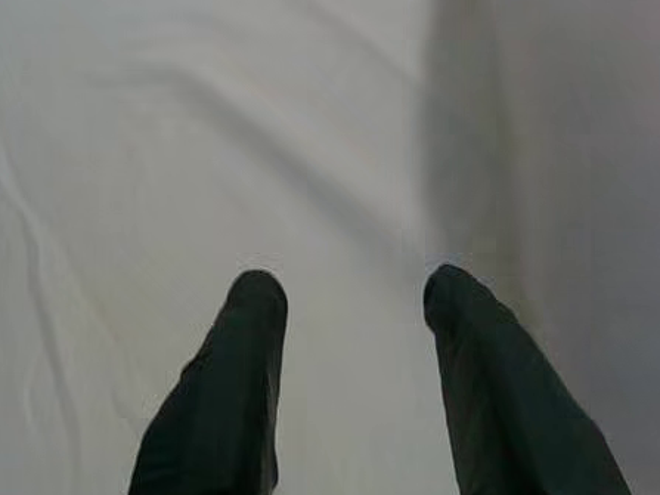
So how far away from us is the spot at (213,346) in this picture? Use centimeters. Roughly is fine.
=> 8 cm
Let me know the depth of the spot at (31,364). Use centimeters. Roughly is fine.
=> 29 cm
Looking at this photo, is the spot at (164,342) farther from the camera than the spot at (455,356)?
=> yes
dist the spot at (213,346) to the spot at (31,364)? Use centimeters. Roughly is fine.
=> 25 cm
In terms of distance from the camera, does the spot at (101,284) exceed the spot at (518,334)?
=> yes
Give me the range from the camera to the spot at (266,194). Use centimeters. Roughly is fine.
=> 32 cm
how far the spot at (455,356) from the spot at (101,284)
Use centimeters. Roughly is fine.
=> 26 cm
